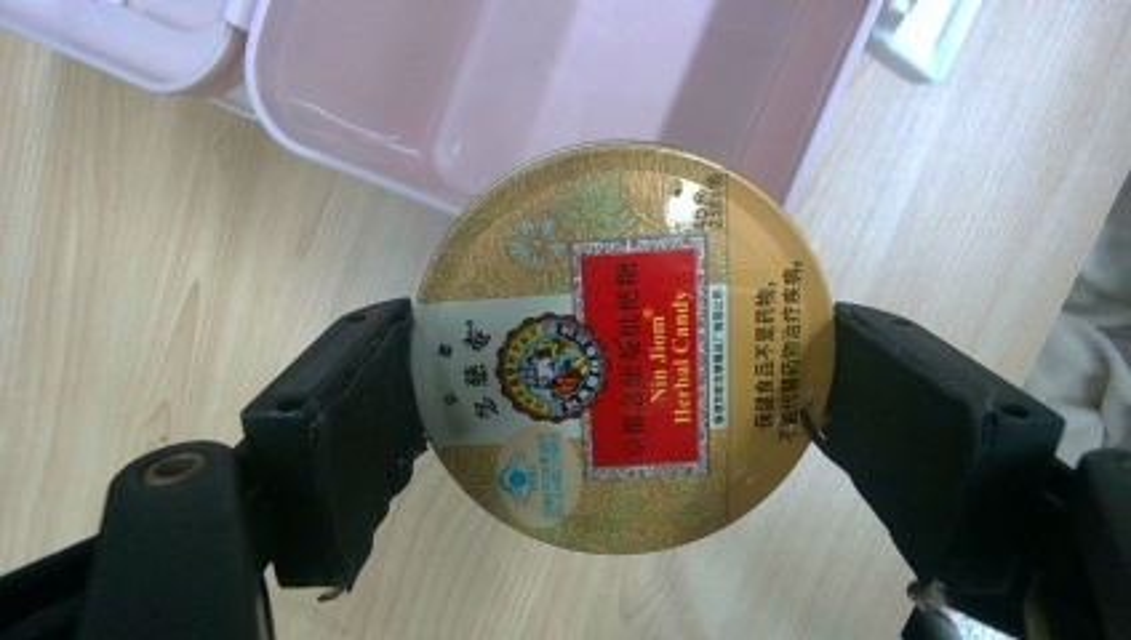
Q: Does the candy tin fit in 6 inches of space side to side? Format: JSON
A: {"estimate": true}
